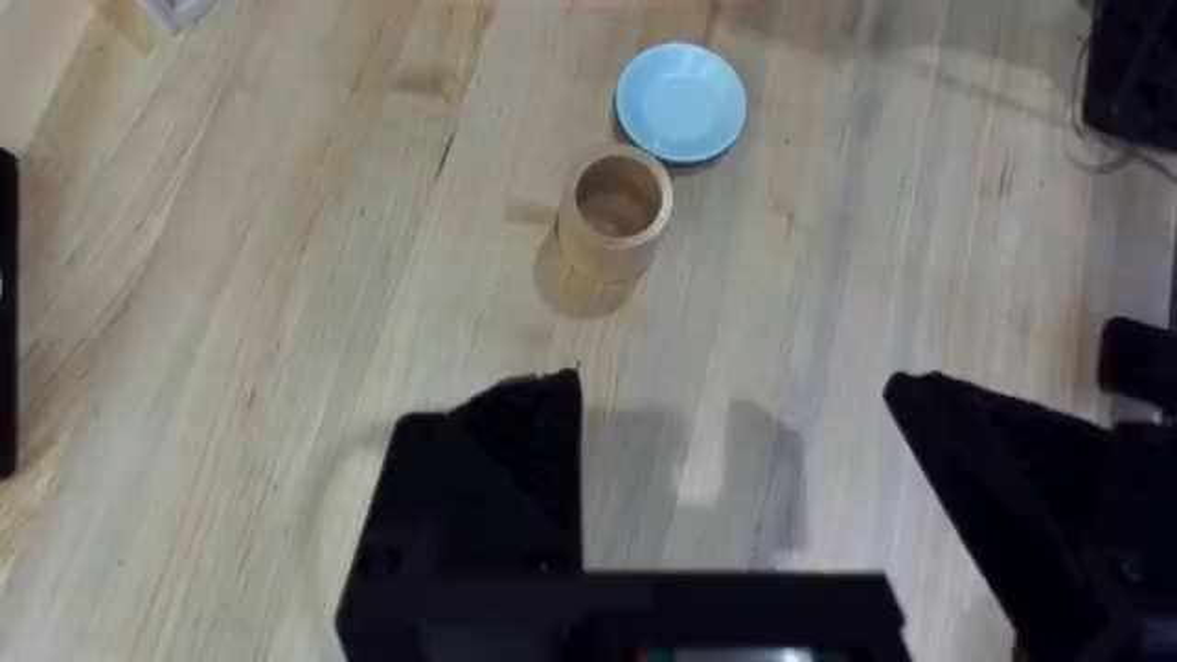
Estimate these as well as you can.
In reality, the tan cylindrical container seen at 618,195 is 5.4 centimeters wide.
In reality, the light-blue dish seen at 681,89 is 7.8 centimeters wide.
In the real scene, the tan cylindrical container seen at 618,195 and the light-blue dish seen at 681,89 are separated by 9.0 centimeters, point to point.
